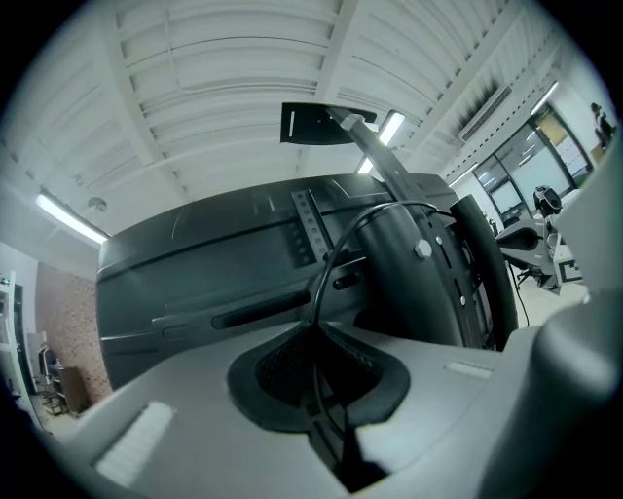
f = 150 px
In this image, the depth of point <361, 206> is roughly 11.0 inches.
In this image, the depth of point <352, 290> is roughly 5.1 inches.
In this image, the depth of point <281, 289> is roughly 4.8 inches.
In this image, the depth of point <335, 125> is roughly 12.1 inches.
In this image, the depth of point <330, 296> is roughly 5.0 inches.
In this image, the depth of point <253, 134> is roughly 44.0 inches.
